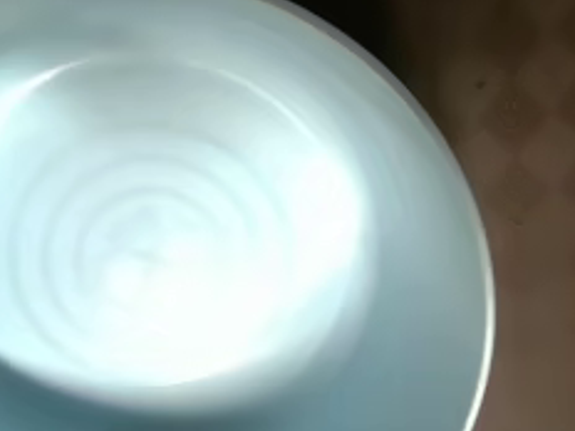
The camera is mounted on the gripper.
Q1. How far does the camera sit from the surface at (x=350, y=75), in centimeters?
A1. It's 12.5cm away.

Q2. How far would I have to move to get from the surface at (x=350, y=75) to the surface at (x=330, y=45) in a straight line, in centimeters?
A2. ~0.7cm

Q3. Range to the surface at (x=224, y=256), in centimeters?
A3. Depth: 17.1cm.

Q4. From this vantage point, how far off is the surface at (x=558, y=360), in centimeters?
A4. Its depth is about 19.0cm.

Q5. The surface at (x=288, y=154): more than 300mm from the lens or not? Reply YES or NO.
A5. NO

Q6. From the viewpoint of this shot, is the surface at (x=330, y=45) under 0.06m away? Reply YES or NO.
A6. NO

